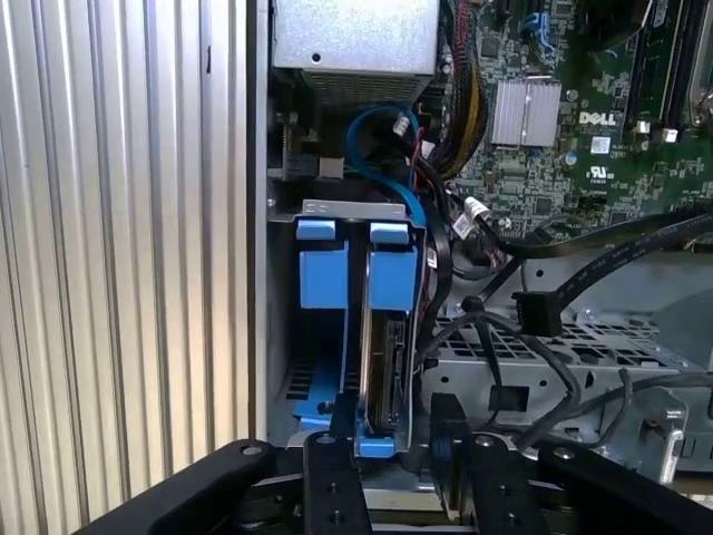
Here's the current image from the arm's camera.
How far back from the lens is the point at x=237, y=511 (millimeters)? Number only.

100

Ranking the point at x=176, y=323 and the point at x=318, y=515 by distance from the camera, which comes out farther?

point at x=176, y=323

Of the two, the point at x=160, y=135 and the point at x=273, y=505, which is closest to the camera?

point at x=273, y=505

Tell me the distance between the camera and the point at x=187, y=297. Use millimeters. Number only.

359

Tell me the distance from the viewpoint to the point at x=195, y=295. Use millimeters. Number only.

356

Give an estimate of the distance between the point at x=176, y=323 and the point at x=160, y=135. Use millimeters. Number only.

148

